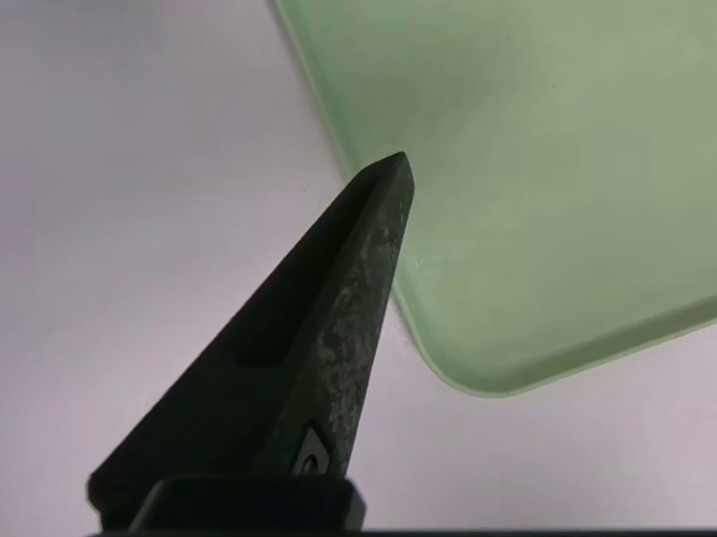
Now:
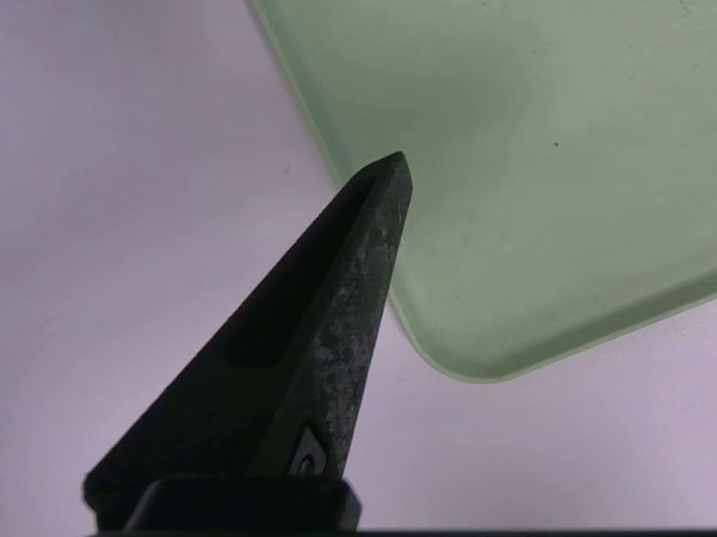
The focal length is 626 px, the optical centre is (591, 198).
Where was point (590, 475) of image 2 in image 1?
[588, 486]
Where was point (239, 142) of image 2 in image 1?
[256, 147]
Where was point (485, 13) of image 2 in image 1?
[509, 31]
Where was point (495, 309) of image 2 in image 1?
[503, 322]
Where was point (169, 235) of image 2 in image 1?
[180, 236]
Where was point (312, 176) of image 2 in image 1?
[328, 184]
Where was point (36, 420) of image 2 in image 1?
[32, 418]
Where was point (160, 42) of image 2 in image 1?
[181, 43]
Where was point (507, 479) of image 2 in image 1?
[507, 488]
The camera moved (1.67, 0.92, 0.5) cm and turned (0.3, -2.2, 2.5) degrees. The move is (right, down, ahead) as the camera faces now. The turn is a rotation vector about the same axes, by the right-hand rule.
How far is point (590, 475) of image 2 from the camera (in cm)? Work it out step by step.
Same point in image 1: (588, 486)
Lens distortion: small
With the camera's turn undone = (588, 486) rotated by (-0.3, 2.2, -2.5) degrees = (625, 490)
Disparity in x = 625 - 590 = 35 px
Pixels from centre = 625 - 591 = 34 px
Depth = (focal length * move right - pixels from centre * move ahead) / disparity = (626 * 1.67 - 34 * 0.5) / 35 = (1045.42 - 17) / 35 = 1028.42 / 35 = 29.4 cm
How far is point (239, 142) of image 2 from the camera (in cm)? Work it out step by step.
Same point in image 1: (256, 147)
Lens distortion: small
With the camera's turn undone = (256, 147) rotated by (-0.3, 2.2, -2.5) degrees = (285, 165)
Disparity in x = 285 - 239 = 46 px
Pixels from centre = 285 - 591 = -306 px
Depth = (focal length * move right - pixels from centre * move ahead) / disparity = (626 * 1.67 - (-306) * 0.5) / 46 = (1045.42 - (-153)) / 46 = 1198.42 / 46 = 26.1 cm
